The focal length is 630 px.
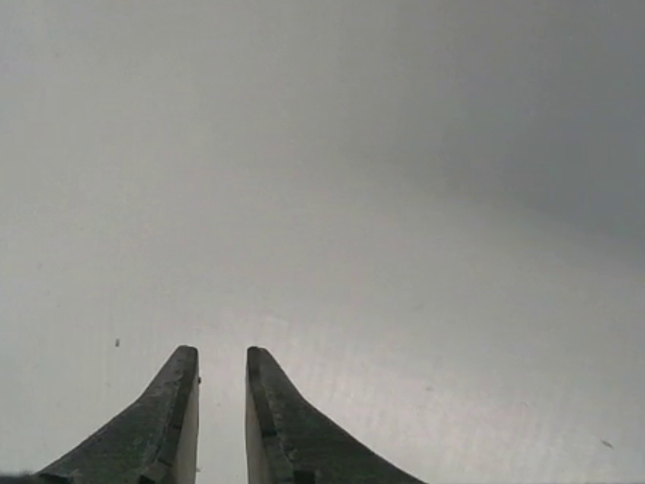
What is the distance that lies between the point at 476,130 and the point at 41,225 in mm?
191

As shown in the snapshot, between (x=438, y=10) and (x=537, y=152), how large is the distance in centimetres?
5.1

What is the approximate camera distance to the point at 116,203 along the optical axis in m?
0.254

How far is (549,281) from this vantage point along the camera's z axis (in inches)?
7.59

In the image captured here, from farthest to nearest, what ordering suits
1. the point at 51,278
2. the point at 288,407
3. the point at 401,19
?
the point at 51,278 > the point at 401,19 > the point at 288,407

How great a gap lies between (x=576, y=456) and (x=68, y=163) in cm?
22.1

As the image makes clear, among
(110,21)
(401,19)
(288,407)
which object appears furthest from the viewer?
(110,21)

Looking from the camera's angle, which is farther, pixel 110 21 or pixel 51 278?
pixel 51 278

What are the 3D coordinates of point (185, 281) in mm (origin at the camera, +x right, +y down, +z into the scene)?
(-55, 16, 246)

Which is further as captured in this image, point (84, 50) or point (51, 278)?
point (51, 278)

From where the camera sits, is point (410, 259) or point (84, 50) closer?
point (410, 259)

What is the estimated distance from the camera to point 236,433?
245mm

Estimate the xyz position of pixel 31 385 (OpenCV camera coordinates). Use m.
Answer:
(-0.145, 0.071, 0.292)

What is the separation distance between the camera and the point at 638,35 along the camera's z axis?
17.8 centimetres

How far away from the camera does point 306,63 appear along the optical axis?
21.4 cm

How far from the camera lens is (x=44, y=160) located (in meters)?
0.268

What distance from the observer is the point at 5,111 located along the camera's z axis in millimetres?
274

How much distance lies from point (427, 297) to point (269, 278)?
5.7cm

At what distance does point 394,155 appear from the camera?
0.206 meters

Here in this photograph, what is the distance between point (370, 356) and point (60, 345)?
6.00 inches

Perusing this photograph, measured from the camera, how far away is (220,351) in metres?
0.243

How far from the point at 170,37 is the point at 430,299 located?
134 millimetres

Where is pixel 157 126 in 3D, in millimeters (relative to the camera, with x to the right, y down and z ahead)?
(-65, -45, 241)
